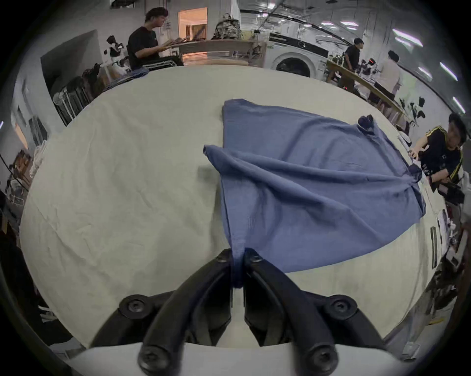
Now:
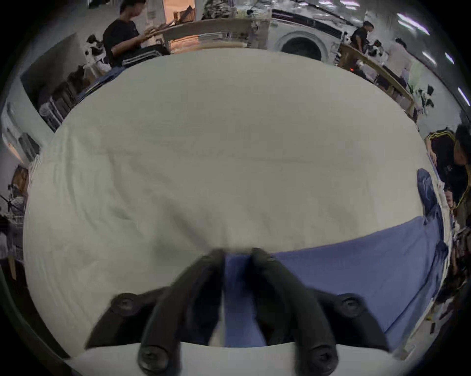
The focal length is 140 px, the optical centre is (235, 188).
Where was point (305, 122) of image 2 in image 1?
[268, 99]
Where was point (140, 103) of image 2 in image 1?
[176, 88]
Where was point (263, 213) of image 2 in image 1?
[239, 121]
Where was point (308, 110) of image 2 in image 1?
[273, 96]
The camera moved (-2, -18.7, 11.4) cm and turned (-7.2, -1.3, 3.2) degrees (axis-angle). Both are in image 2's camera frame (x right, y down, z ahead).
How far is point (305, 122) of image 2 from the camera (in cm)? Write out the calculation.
Match in image 1: (268, 99)
Lens distortion: too large to triangulate
Depth ≈ 17.3 cm
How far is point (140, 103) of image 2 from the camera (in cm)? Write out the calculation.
Match in image 1: (176, 88)
Lens distortion: too large to triangulate
Depth ≈ 19.4 cm
